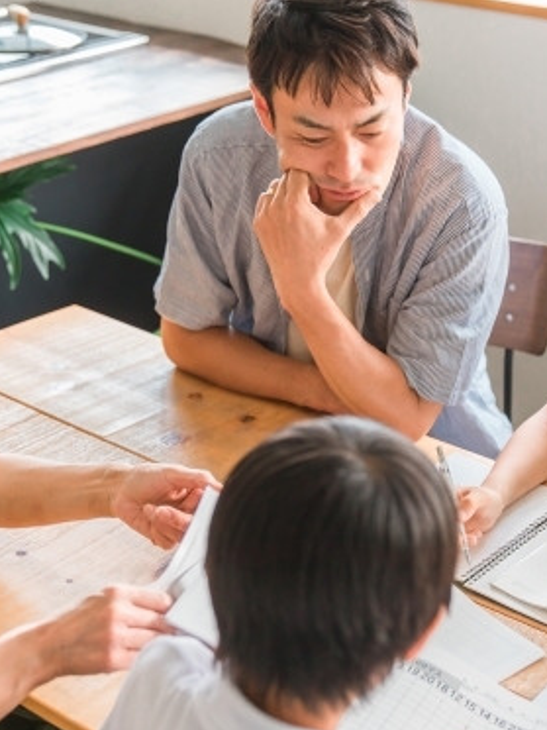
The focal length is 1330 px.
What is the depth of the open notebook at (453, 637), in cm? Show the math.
Opposite edges: (189, 525), (530, 665)
Real size ≈ 37.3 cm
Apparent size = sqrt((530 - 189)^2 + (665 - 525)^2) = 369 px
Distance from the camera = focal length * real size / apparent size = 1330 * 37.3 / 369 = 134.4 cm
